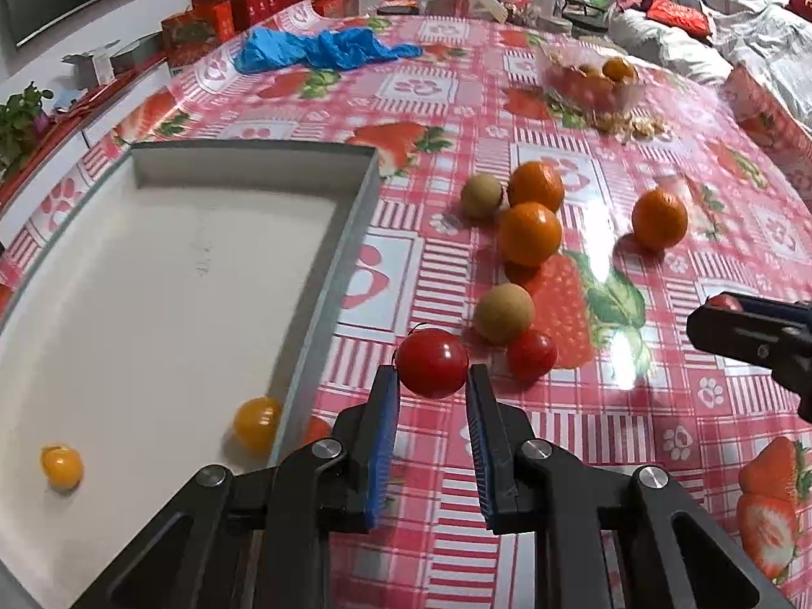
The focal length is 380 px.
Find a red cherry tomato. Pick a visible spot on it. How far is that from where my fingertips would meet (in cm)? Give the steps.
Where the fingertips would meet: pixel (431, 377), depth ≈ 13.1 cm
Red cherry tomato: pixel (430, 358), depth ≈ 11.5 cm
Forward = object depth − fingertip depth = 11.5 − 13.1 = -1.6 cm
Right of the fingertips ≈ 0.0 cm
Down from the fingertips ≈ -1.0 cm
Straight-line distance = √(forward² + right² + down²) = √((-1.6)² + 0.0² + (-1.0)²) = 1.9 cm
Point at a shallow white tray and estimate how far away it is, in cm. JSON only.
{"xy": [189, 291], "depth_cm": 17.9}
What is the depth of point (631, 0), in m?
1.762
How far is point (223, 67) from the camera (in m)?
0.352
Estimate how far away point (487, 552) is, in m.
0.118
